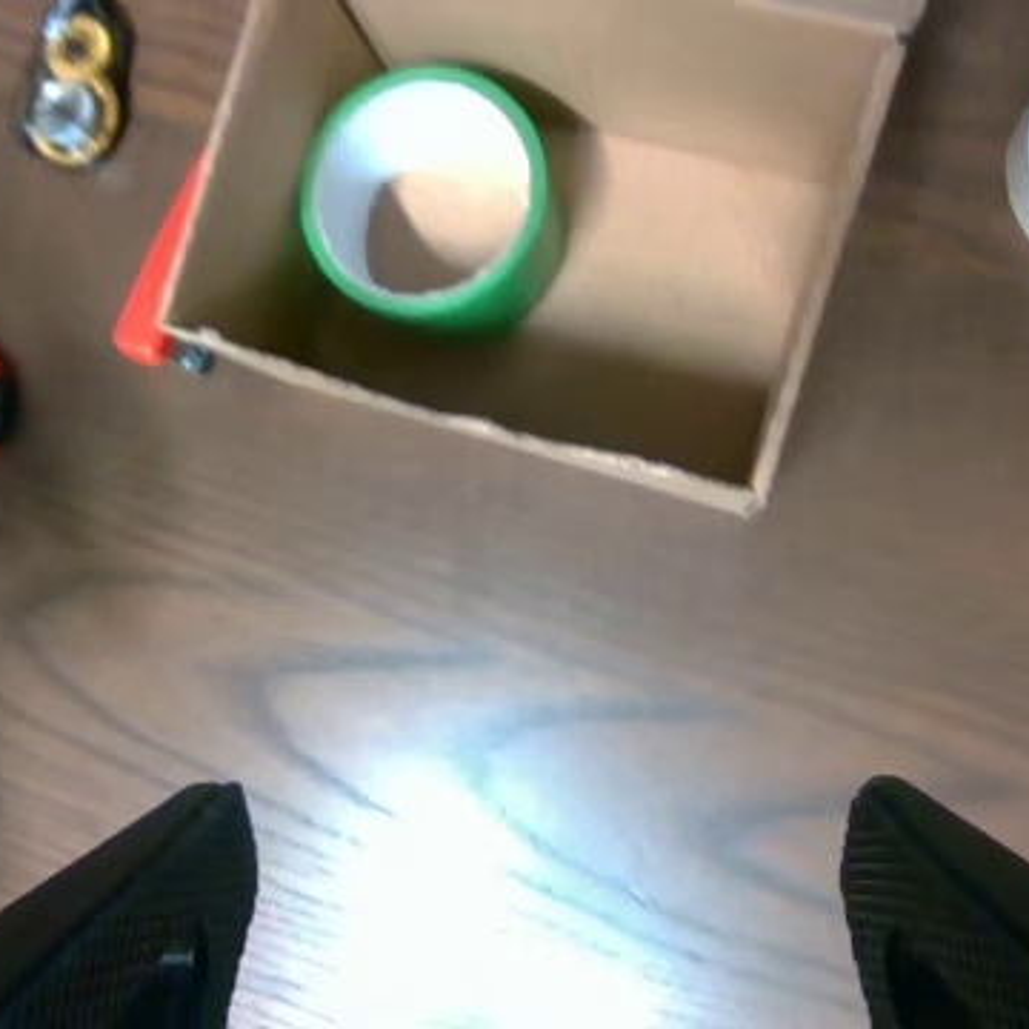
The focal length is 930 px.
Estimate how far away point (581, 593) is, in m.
0.358
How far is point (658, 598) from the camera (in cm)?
35.3
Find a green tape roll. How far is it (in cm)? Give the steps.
Pixel: (427, 124)
Edge pixels: (431, 67), (431, 327)
Size in pixels = 327 - 67 = 260 px
True size ~ 9.0 cm
Depth = focal length * true size / size in pixels = 930 * 9.0 / 260 = 32.2 cm
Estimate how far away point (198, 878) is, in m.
0.082
